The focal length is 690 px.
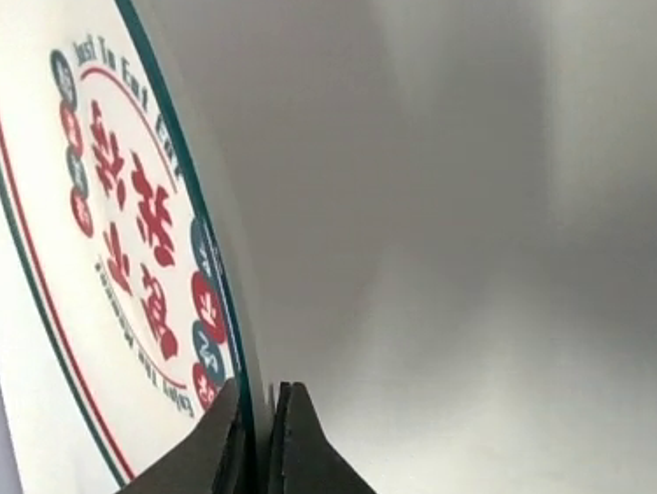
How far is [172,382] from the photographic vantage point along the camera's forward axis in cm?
18.5

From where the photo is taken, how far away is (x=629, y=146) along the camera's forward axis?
0.15 metres

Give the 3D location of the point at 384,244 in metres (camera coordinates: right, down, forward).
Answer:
(0.016, 0.000, 0.196)

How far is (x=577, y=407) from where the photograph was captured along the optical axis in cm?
16.6

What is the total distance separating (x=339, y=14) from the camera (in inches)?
7.54

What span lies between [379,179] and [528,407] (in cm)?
7.2

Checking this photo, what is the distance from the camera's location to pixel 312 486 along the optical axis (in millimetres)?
85

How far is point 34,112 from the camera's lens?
199mm

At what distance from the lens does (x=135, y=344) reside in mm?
196

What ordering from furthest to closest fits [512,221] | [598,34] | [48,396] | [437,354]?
[48,396] → [437,354] → [512,221] → [598,34]

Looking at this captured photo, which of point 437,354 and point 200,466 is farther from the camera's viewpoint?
point 437,354

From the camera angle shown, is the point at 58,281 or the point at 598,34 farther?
the point at 58,281

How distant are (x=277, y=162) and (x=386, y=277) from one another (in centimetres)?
5.2

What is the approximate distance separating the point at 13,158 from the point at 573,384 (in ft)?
0.58

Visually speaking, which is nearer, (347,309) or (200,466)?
(200,466)

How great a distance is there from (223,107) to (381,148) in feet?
0.22

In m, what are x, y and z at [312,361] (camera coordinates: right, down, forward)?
(-0.005, 0.038, 0.226)

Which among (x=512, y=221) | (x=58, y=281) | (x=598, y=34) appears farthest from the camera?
(x=58, y=281)

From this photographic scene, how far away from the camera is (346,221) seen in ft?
0.67

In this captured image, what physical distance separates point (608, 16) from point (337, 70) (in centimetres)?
7.4

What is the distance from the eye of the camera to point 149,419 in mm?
199

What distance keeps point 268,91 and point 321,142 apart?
25mm

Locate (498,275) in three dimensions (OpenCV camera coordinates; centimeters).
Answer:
(4.2, 0.8, 17.4)
